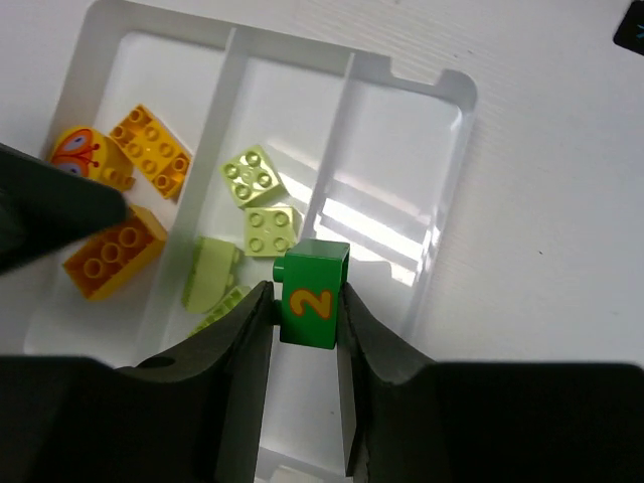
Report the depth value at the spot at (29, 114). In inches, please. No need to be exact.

12 in.

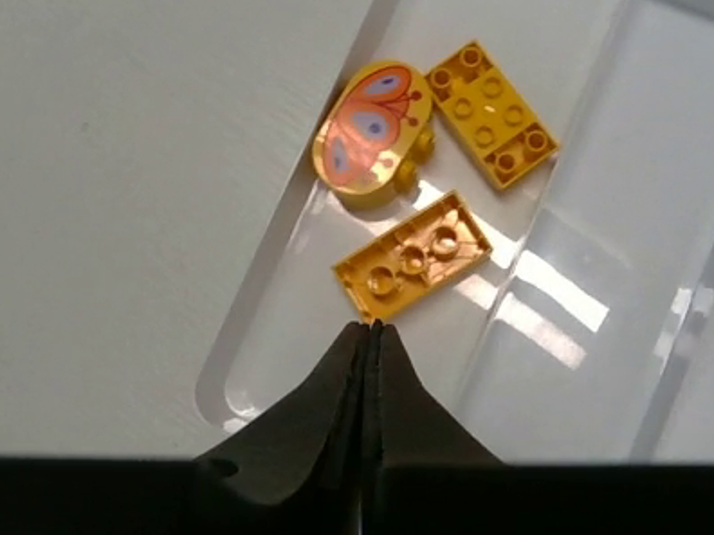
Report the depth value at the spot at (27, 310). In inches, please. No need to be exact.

14 in.

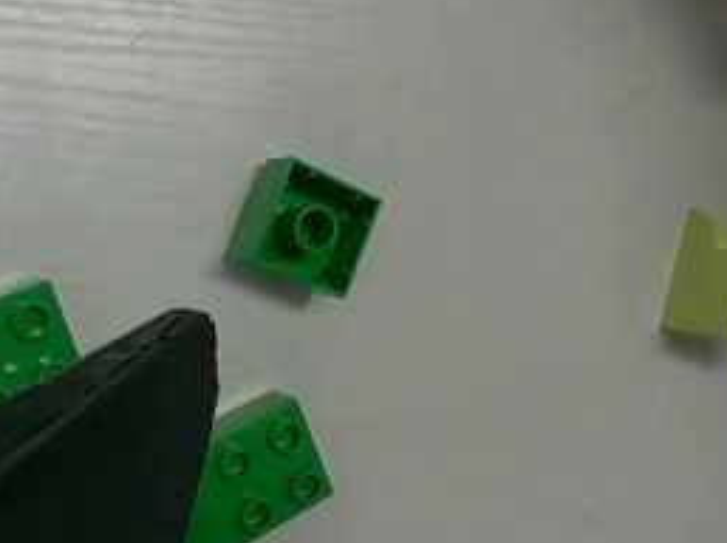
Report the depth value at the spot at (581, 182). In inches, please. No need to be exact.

15 in.

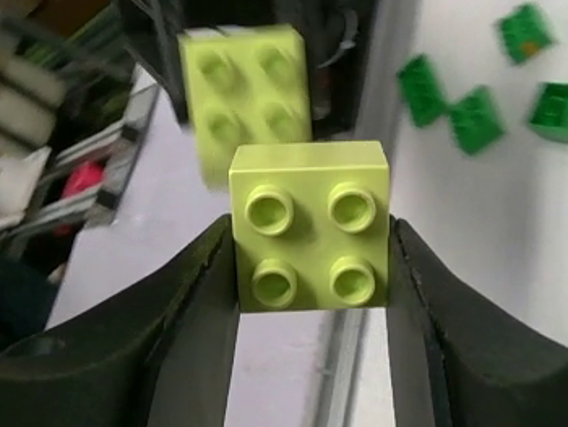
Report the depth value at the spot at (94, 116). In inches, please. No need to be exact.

124 in.

